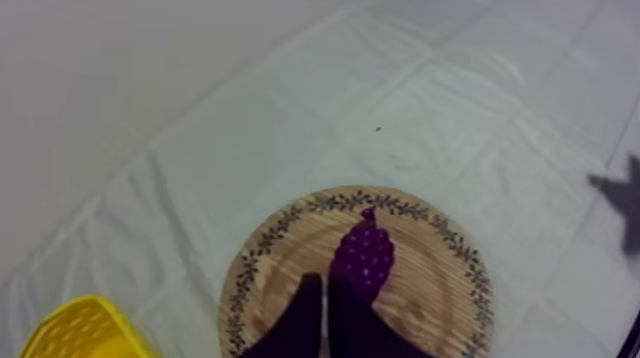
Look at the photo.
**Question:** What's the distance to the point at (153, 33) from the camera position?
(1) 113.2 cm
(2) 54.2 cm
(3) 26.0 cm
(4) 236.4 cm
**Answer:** (2) 54.2 cm

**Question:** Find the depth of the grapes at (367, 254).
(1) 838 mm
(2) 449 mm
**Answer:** (2) 449 mm

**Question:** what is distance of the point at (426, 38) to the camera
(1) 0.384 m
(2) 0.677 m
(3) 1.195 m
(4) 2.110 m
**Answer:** (2) 0.677 m

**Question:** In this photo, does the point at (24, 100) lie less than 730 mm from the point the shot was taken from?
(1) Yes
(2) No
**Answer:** (1) Yes

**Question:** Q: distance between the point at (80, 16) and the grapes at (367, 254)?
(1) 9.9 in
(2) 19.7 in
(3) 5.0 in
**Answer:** (2) 19.7 in

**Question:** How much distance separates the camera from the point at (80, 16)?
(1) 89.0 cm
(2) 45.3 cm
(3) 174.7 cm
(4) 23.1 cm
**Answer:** (2) 45.3 cm

